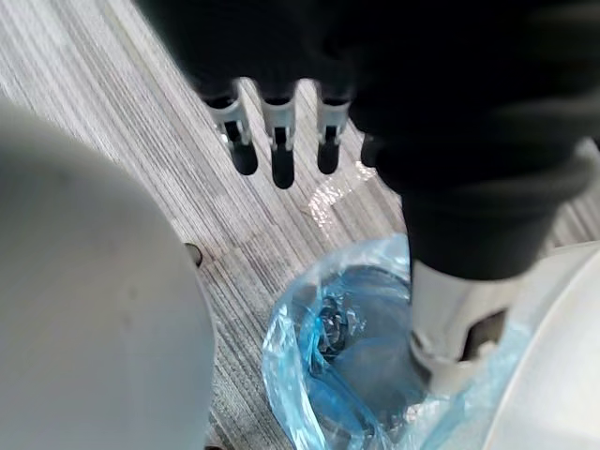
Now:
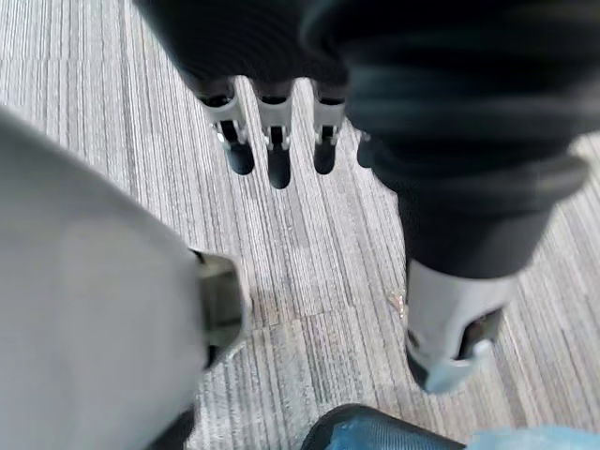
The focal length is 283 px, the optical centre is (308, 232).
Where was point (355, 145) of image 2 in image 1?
hidden
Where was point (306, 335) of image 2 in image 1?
[247, 255]
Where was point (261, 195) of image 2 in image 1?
[169, 162]
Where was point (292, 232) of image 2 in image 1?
[208, 185]
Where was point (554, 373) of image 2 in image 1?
hidden
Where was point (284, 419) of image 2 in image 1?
[251, 311]
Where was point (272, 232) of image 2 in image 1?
[191, 190]
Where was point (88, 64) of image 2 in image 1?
out of view
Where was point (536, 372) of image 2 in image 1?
hidden
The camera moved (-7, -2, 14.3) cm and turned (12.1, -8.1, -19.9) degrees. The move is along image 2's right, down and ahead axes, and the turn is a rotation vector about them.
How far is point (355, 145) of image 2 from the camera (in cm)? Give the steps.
In image 1: hidden, so can't triangulate
Depth by eye ≈ 57.0 cm
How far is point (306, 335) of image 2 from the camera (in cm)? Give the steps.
In image 1: (247, 255)
Lens distortion: small
With the camera's turn undone = (247, 255) rotated by (-12.1, 8.1, 19.9) degrees = (271, 299)
Disparity in y = 299 − 335 = -36 px
Pixels from centre = 299 − 232 = 67 px
Depth = (focal length × move down − pixels from centre × move ahead) ÷ disparity = (283 × (-2) − 67 × 14.3) ÷ (-36) = (-566 − 958.1) ÷ (-36) = -1524.1 ÷ (-36) = 42.3 cm
